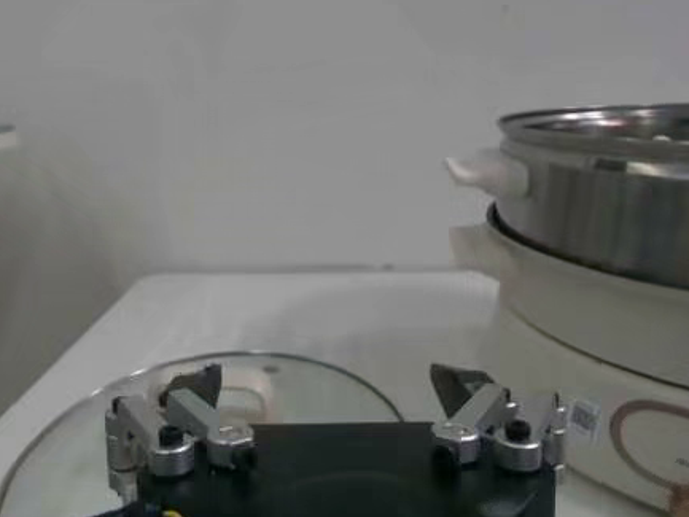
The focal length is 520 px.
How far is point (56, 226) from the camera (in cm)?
73.7
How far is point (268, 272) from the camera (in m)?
0.727
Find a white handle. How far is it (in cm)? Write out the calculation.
Pixel: (492, 172)
Edges: (451, 173), (527, 173)
Apparent span = 527 - 451 = 76 px
True span ~ 4.7 cm
Depth = focal length * true span / apparent span = 520 * 4.7 / 76 = 32.2 cm
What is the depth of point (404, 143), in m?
0.657
